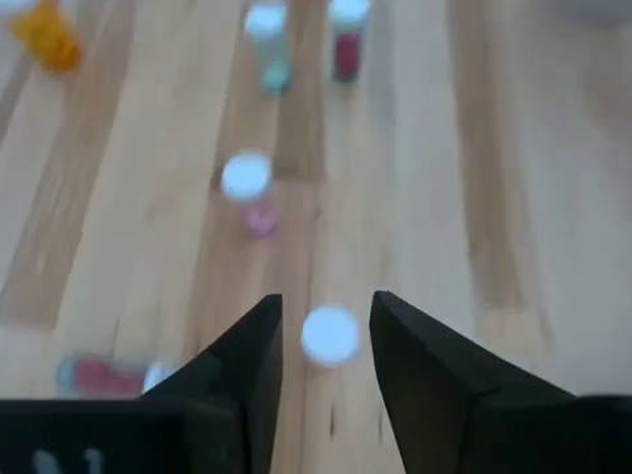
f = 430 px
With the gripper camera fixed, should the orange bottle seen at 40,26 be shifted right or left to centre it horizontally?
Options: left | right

right

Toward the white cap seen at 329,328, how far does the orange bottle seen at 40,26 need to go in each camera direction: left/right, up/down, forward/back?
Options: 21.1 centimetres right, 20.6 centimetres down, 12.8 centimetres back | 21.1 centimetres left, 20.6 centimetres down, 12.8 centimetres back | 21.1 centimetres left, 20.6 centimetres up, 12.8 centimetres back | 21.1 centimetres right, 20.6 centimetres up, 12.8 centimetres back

21.1 centimetres right, 20.6 centimetres down, 12.8 centimetres back

